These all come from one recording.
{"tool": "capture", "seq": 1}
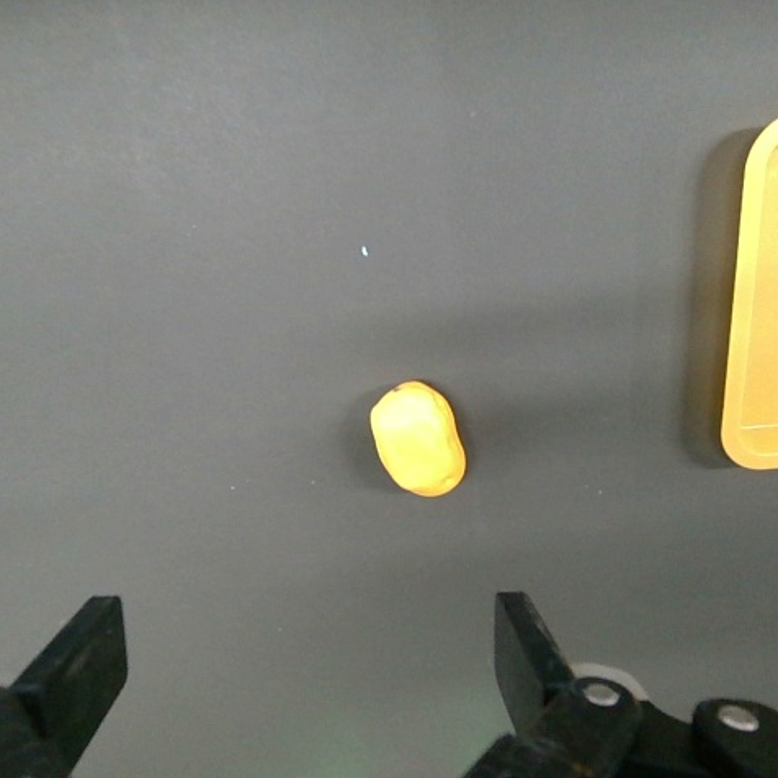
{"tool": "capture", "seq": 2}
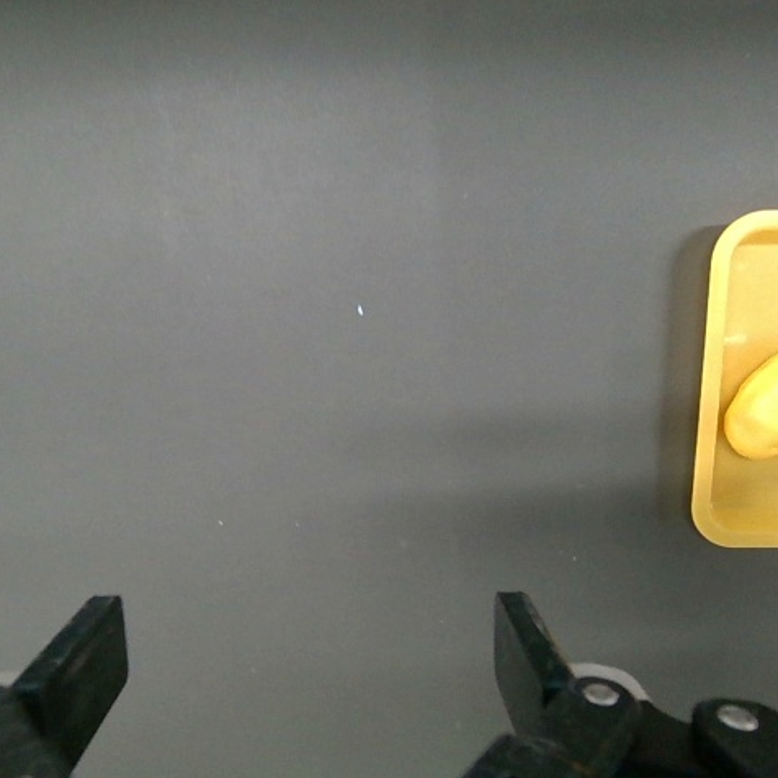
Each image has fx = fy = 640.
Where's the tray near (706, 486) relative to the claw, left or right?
right
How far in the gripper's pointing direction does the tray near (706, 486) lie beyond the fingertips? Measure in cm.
33.7
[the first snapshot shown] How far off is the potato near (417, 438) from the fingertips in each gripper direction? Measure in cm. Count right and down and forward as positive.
5.9, -0.3, 30.9
